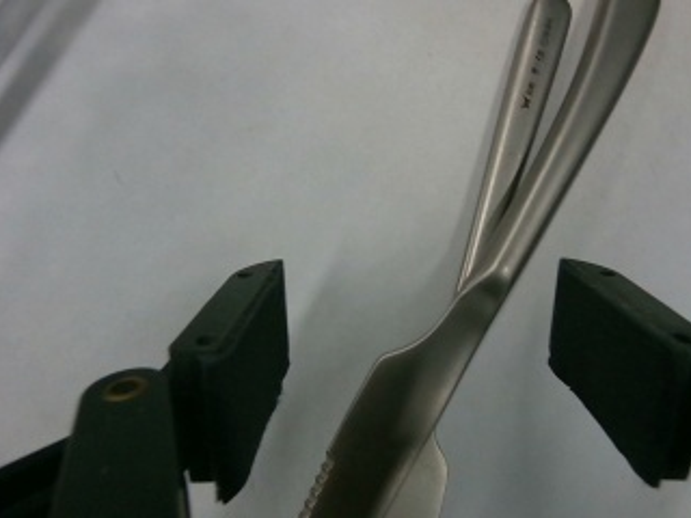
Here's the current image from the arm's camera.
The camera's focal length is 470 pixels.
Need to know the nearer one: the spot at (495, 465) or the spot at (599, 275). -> spot at (599, 275)
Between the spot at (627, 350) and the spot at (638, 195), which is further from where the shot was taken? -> spot at (638, 195)
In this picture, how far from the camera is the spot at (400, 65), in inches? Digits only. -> 5
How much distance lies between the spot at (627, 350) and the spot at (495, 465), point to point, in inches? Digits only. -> 3
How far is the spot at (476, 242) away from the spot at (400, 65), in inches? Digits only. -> 2
